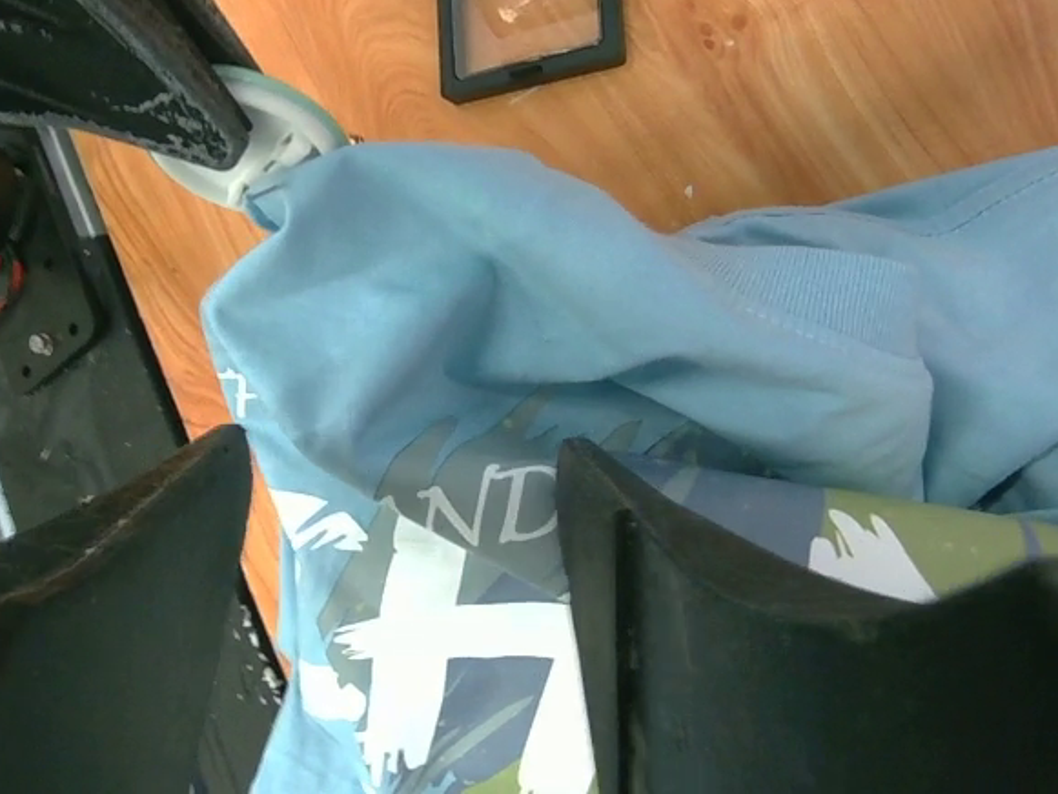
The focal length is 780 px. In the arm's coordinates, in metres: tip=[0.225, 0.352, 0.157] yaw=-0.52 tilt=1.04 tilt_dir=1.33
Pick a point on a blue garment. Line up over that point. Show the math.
Blue garment: at (956, 321)
Spot straight below the gripper: (412, 446)
Offset right in the picture ≈ 0.105 m
Offset up in the picture ≈ 0.029 m
Picture right, in the arm's axes = (cos(yaw), sin(yaw)) = (cos(-0.52), sin(-0.52)) = (0.868, -0.497)
Picture up, in the arm's axes = (-sin(yaw), cos(yaw)) = (0.497, 0.868)
Move = offset right · picture right + offset up · picture up = 0.105 · (0.868, -0.497) + 0.029 · (0.497, 0.868) = (0.106, -0.027) m
New position = tip + move = (0.225, 0.352) + (0.106, -0.027) = (0.331, 0.325) m
Distance to move = √(0.106² + (-0.027)²) = 0.109 m
Lined up before the move (within 0.02 m)? 0.109 ≥ 0.02, so no
